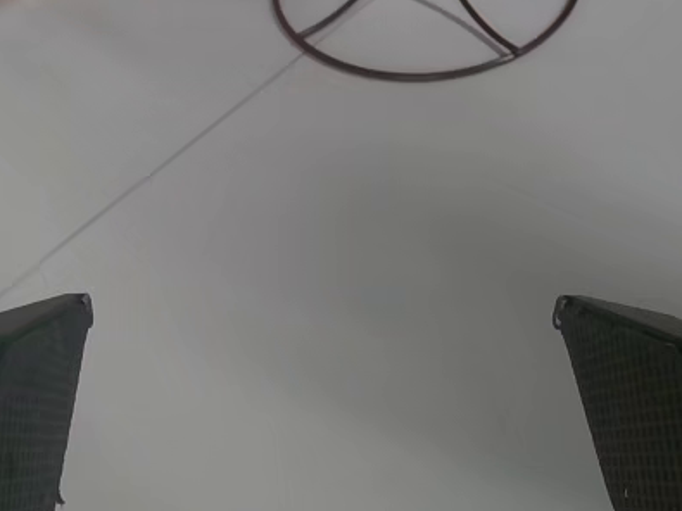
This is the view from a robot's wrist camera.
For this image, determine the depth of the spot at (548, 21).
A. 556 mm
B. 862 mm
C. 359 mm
C

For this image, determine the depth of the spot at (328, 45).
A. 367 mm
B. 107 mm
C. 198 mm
A

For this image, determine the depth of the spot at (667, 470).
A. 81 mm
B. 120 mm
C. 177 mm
A

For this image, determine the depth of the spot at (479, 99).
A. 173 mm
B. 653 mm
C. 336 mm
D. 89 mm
C

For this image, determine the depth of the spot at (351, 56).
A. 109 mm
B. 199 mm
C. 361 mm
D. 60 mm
C

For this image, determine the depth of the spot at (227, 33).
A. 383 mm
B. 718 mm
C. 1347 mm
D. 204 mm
A

